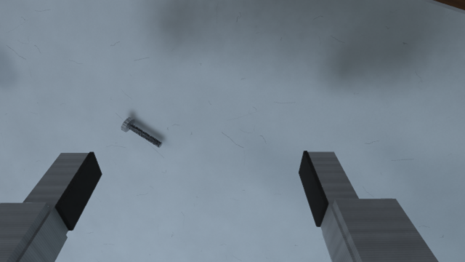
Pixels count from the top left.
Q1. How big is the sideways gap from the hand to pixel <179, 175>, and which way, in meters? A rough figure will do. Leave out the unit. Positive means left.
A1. +0.03

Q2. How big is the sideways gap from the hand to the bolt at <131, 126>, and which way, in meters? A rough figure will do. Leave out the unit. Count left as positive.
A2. +0.06

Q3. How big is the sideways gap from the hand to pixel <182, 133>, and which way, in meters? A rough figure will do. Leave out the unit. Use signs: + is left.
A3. +0.02

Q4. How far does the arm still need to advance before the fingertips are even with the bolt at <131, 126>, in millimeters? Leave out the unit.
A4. 79

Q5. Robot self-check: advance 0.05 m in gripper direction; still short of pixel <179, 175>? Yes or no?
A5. Yes

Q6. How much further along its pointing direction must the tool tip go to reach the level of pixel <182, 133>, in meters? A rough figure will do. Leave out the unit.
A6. 0.07

